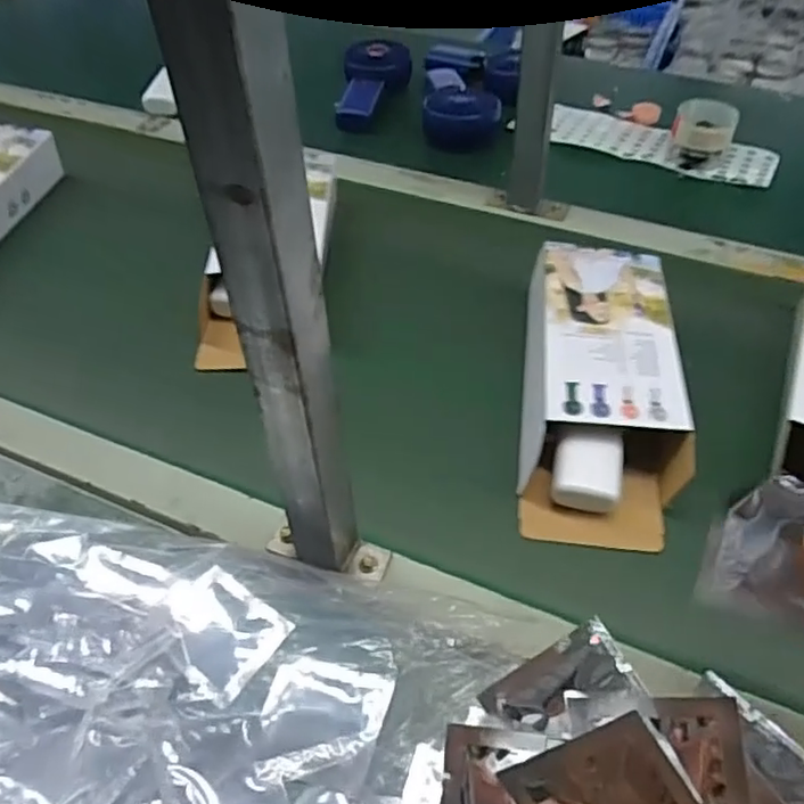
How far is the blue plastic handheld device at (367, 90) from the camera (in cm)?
91.1
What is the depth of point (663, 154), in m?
0.83
